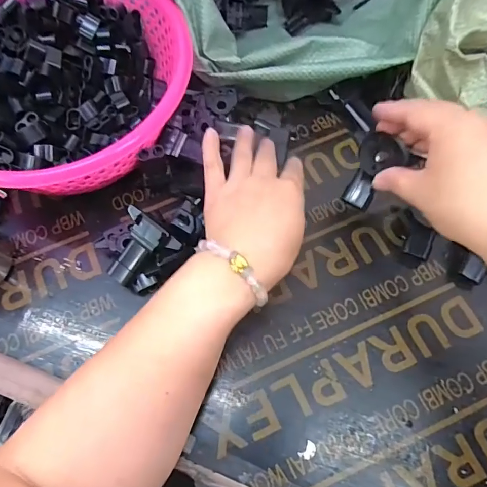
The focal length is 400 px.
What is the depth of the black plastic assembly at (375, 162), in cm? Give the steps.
Edge pixels: (398, 140), (357, 210)
True span ≈ 7.4 cm
Apparent span = √((398 − 357)² + (210 − 140)²) = 81 px
Depth = focal length × true span ÷ apparent span = 400 × 7.4 ÷ 81 = 36.5 cm
